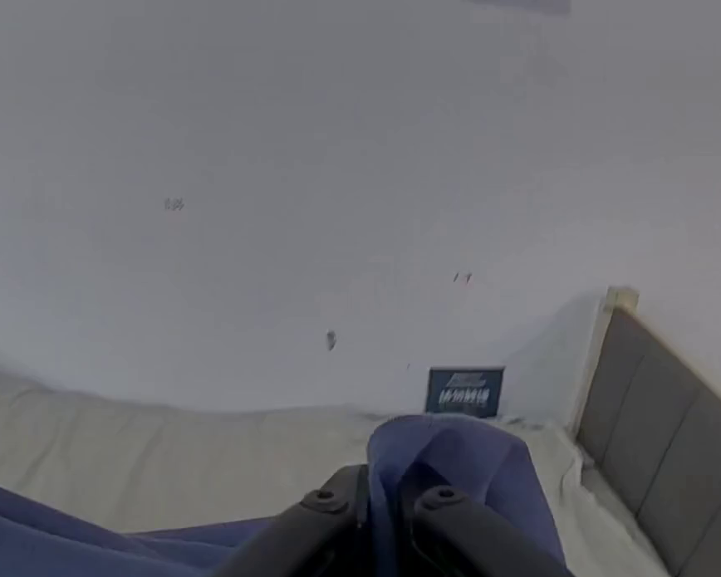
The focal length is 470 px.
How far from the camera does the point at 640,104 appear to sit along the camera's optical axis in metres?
0.835

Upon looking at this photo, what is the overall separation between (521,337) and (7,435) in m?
1.183

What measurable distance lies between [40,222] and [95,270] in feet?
0.606

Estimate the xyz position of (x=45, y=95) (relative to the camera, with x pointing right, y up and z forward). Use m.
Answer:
(-0.703, 0.411, 0.837)

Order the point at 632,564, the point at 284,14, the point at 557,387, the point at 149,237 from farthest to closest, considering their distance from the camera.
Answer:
the point at 557,387 → the point at 149,237 → the point at 284,14 → the point at 632,564

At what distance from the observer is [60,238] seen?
3.105 ft

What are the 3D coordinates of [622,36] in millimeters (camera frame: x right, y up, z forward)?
(540, 521, 786)

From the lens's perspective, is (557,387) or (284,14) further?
(557,387)

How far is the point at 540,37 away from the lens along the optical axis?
2.618 feet

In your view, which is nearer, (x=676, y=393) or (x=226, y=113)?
(x=676, y=393)

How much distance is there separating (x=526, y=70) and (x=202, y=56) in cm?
63.9

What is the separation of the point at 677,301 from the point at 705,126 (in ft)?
1.424

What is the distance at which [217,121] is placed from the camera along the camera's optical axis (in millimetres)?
866

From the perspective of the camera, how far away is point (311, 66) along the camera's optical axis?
0.829 meters

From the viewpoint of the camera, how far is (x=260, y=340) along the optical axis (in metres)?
1.023

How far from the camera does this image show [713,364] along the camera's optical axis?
1062 millimetres

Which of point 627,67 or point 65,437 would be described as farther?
point 65,437

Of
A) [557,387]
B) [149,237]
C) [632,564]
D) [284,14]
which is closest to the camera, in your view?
[632,564]

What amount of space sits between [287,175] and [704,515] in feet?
3.042

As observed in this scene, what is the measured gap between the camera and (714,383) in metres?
0.580

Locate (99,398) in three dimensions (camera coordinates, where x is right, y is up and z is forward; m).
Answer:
(-0.640, -0.274, 1.032)

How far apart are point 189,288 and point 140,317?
149mm

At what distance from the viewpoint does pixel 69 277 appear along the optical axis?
3.205 ft
